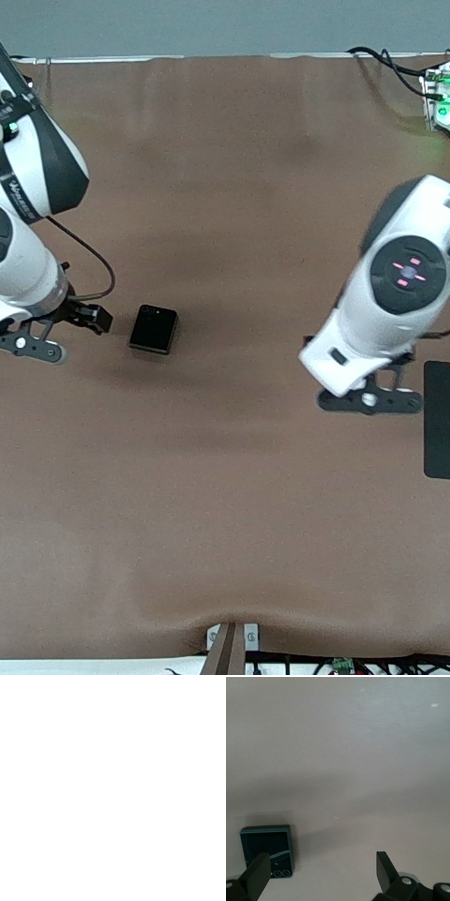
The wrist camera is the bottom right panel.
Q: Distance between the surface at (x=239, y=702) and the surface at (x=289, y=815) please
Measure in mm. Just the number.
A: 169
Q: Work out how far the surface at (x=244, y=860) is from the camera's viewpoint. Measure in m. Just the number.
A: 0.286
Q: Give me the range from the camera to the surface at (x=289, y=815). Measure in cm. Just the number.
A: 27.0
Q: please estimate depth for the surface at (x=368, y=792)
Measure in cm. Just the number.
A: 26.5
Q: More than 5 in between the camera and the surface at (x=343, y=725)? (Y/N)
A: Y.
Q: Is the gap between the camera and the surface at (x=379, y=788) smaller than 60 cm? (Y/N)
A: Y.
